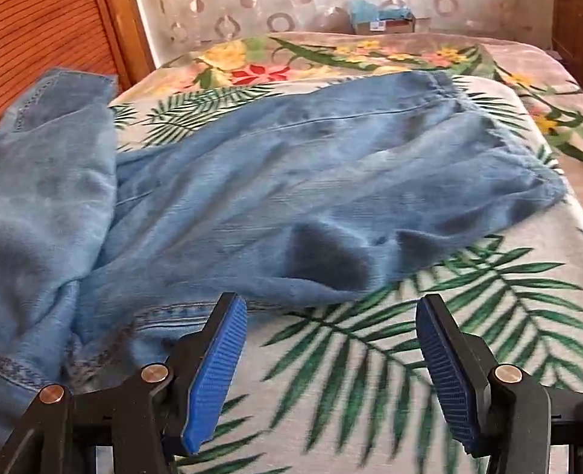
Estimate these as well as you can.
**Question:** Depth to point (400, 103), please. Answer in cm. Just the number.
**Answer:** 29.3

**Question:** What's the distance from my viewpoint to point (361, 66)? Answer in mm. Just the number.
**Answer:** 982

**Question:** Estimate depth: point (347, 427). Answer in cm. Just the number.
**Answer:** 13.8

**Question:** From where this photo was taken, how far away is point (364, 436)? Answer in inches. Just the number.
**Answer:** 5.3

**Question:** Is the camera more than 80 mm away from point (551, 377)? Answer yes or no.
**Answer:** Yes

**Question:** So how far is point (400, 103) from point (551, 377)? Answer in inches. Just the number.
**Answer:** 9.6

